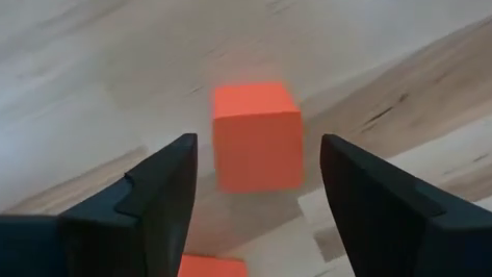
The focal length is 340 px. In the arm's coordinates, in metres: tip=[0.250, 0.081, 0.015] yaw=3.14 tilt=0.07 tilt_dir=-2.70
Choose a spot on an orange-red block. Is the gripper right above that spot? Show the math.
Orange-red block: pixel (258, 136)
Where the gripper would land: (264, 146)
Error right in the image ≈ -0.002 m
Error up in the image ≈ 0.004 m
Image right, in the arm's axes = (cos(yaw), sin(yaw)) = (cos(3.14), sin(3.14)) = (-1.000, 0.002)
Image up, in the arm's axes = (-sin(yaw), cos(yaw)) = (-0.002, -1.000)
Move = error right × image right + error up × image up = -0.002 × (-1.000, 0.002) + 0.004 × (-0.002, -1.000) = (0.002, -0.004) m
New position = tip + move = (0.250, 0.081) + (0.002, -0.004) = (0.252, 0.077) m
Length of the move = √(0.002² + (-0.004)²) = 0.004 m
Lined up (within 0.02 m)? 0.004 < 0.02, so yes
